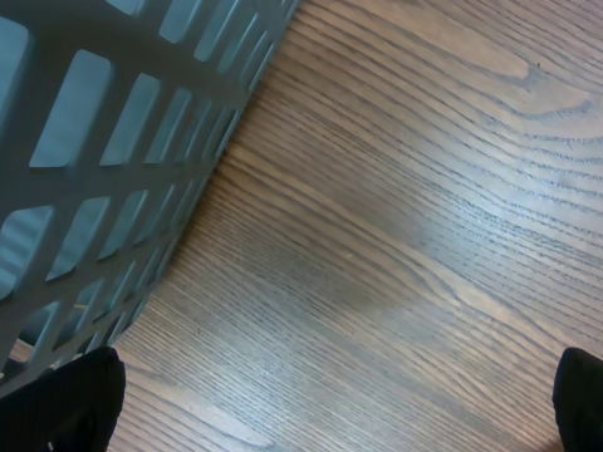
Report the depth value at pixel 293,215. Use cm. 25
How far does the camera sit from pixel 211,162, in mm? 234
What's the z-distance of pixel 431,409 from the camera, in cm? 25
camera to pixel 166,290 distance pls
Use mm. 275
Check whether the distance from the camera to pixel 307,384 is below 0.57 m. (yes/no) Yes.
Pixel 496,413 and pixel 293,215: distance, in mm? 179
